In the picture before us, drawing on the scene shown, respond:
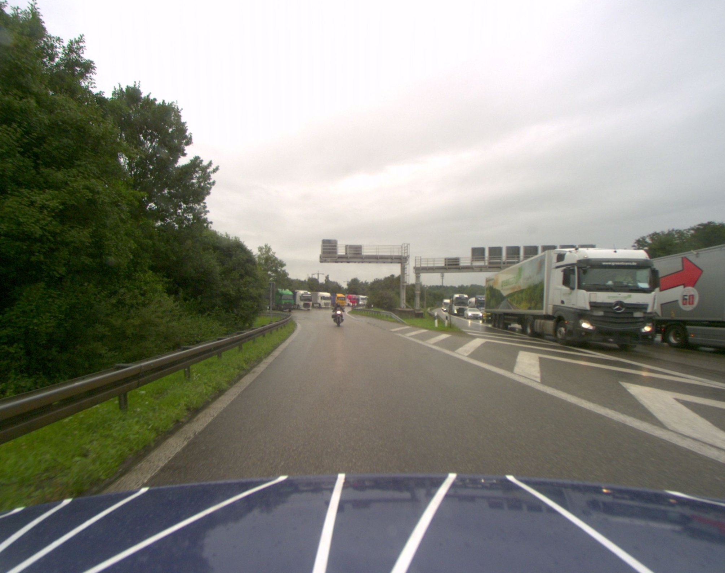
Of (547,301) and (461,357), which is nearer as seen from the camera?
(461,357)

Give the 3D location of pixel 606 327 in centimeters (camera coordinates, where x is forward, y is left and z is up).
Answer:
(1199, -851, -145)

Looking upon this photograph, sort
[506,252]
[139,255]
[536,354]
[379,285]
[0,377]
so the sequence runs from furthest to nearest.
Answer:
[379,285] > [506,252] > [139,255] > [536,354] > [0,377]

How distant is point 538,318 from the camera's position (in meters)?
16.0

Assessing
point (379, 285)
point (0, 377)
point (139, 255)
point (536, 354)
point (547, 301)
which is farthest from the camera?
point (379, 285)

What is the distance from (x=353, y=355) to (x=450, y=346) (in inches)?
146

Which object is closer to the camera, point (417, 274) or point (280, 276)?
point (417, 274)

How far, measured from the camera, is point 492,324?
25520mm

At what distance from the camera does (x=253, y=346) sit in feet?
38.1

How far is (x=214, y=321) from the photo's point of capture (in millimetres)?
18941

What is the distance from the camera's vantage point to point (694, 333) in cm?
1330

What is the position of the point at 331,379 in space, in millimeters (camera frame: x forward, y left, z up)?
(7331, 732, -2132)

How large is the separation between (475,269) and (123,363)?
3667 centimetres

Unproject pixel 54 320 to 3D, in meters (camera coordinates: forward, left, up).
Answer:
(7.22, 7.24, -0.79)

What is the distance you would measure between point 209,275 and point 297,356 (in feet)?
39.0

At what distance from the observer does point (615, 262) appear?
1227 cm

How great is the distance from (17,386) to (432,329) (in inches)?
663

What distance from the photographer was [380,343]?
12.7 metres

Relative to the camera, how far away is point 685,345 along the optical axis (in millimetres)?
14140

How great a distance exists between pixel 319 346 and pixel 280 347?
1.64 m

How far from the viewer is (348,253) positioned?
32.8m

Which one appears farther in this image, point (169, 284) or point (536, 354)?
point (169, 284)

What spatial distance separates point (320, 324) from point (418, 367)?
1896 cm
